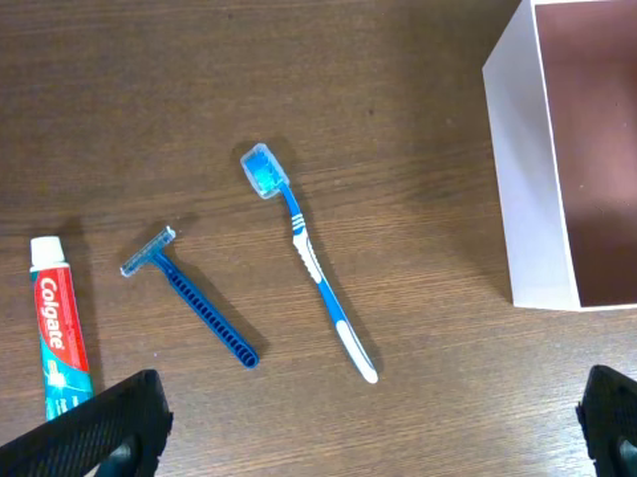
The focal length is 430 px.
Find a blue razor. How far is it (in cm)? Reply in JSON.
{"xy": [191, 292], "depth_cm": 30.2}
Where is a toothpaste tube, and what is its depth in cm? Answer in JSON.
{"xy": [60, 330], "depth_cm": 28.5}
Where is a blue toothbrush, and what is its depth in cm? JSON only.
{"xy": [311, 259], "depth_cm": 30.8}
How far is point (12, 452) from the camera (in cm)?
6.1
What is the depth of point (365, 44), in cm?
34.3
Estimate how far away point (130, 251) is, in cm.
31.0
